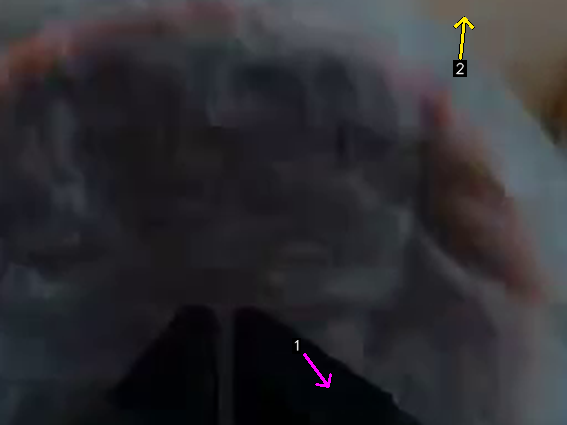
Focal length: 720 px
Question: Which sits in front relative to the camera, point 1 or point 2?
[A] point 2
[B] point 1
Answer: B

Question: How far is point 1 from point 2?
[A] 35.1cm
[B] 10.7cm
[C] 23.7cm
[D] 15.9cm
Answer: D

